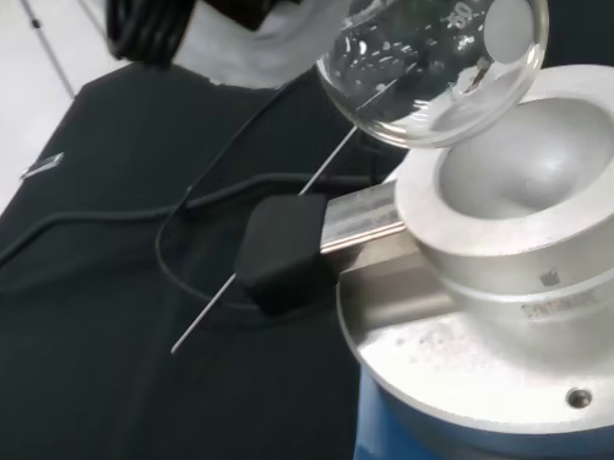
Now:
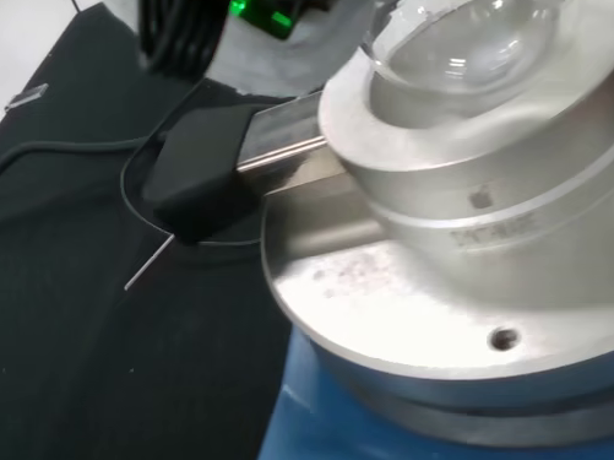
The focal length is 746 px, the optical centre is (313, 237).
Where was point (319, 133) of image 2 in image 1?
[397, 220]
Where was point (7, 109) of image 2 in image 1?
[24, 178]
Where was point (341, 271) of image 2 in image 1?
[420, 339]
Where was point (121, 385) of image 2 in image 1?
[174, 444]
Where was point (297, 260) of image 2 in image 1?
[376, 329]
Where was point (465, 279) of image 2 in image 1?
[535, 345]
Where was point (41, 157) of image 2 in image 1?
[66, 225]
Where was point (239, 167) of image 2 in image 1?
[323, 249]
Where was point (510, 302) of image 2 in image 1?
[579, 365]
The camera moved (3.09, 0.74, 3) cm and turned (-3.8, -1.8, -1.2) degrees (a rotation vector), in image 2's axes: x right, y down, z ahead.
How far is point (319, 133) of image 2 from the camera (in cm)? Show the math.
In image 1: (397, 220)
Lens distortion: small
Corrected for the turn = (397, 220) rotated by (3.8, 1.8, 1.2) degrees = (422, 172)
Parallax in x = 422 − 319 = 103 px
Pixels from centre = 422 − 313 = 109 px
Depth = (focal length × move right − pixels from centre × move ahead) ÷ parallax = (746 × 3.09 − 109 × 3) ÷ 103 = (2305.14 − 327) ÷ 103 = 1978.14 ÷ 103 = 19.2 cm
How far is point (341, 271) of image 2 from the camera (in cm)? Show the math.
In image 1: (420, 339)
Lens distortion: small
Corrected for the turn = (420, 339) rotated by (3.8, 1.8, 1.2) degrees = (442, 292)
Parallax in x = 442 − 341 = 101 px
Pixels from centre = 442 − 313 = 129 px
Depth = (focal length × move right − pixels from centre × move ahead) ÷ parallax = (746 × 3.09 − 129 × 3) ÷ 101 = (2305.14 − 387) ÷ 101 = 1918.14 ÷ 101 = 19.0 cm
